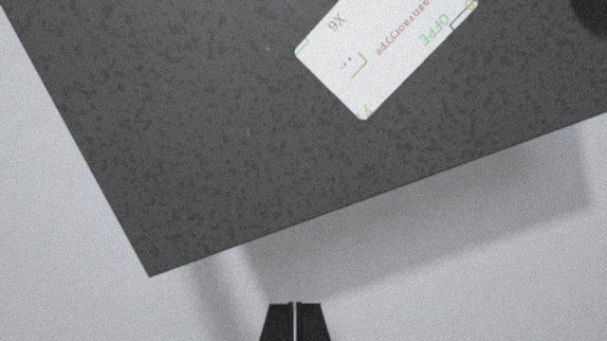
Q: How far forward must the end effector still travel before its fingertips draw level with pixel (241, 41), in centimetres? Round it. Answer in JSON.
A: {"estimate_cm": 12}
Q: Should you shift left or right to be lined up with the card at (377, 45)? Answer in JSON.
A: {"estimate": "right"}
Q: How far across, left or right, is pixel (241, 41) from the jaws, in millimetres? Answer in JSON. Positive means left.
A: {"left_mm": 27}
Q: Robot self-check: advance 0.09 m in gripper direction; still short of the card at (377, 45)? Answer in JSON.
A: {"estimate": true}
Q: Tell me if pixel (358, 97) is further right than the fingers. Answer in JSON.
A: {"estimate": true}
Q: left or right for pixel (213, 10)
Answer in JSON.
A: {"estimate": "left"}
